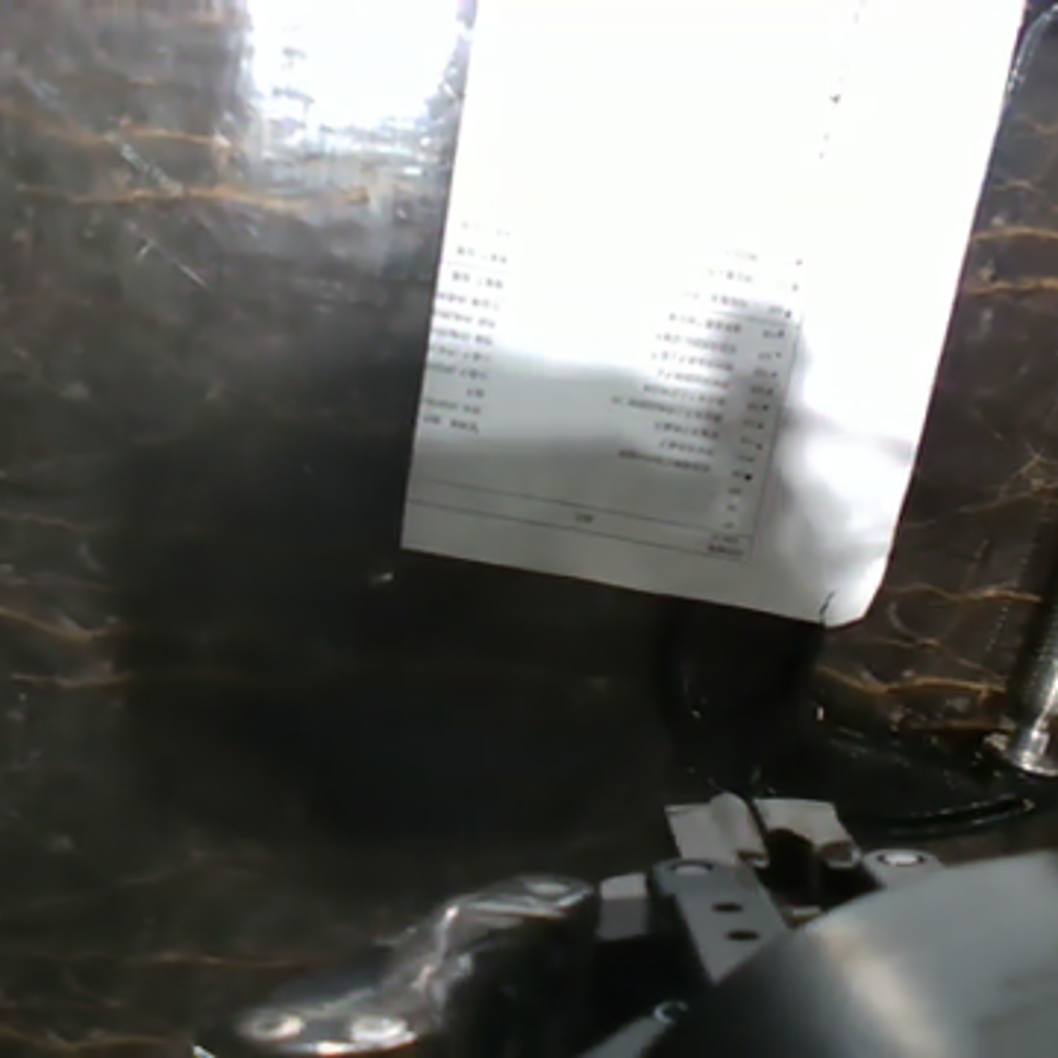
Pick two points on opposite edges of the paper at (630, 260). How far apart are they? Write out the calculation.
Real size ≈ 15.2 cm
Endpoints: (447, 228), (948, 316)
Size in the image = √((948 − 447)² + (316 − 228)²) = 509 px
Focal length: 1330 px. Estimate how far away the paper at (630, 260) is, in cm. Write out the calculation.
Depth = focal length × real size / size in the image = 1330 × 15.2 / 509 = 39.7 cm
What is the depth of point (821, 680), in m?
0.439
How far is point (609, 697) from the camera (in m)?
0.433
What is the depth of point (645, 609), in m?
0.424
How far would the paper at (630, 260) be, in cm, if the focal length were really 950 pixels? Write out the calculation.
Depth = focal length × real size / size in the image = 950 × 15.2 / 509 = 28.4 cm
